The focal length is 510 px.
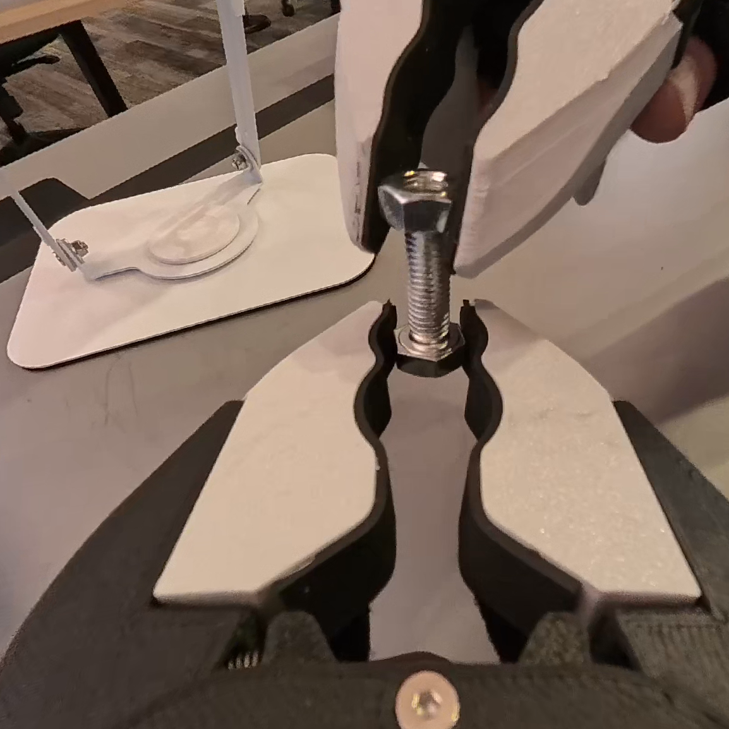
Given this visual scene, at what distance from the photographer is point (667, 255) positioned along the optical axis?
278 mm

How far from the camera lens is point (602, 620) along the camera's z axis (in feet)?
0.193

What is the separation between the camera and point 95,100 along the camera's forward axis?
2.612 meters

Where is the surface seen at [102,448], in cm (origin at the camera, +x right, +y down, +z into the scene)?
(-12.6, 4.1, 27.4)

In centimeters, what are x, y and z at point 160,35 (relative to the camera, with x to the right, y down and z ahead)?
(-117.1, -195.7, 318.1)

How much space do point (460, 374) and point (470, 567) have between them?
18.5 cm

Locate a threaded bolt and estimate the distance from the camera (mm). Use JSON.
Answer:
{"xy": [424, 284], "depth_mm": 107}

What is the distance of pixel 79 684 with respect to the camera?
0.059 metres

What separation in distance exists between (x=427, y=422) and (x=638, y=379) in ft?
0.342

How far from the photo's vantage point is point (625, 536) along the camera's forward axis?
0.065 metres

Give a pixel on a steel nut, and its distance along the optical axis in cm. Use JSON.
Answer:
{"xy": [429, 345], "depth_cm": 11.6}

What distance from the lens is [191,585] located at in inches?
2.65

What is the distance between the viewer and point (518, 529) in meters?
0.068

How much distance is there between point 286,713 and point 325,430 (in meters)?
0.043

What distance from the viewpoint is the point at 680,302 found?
25.5 cm
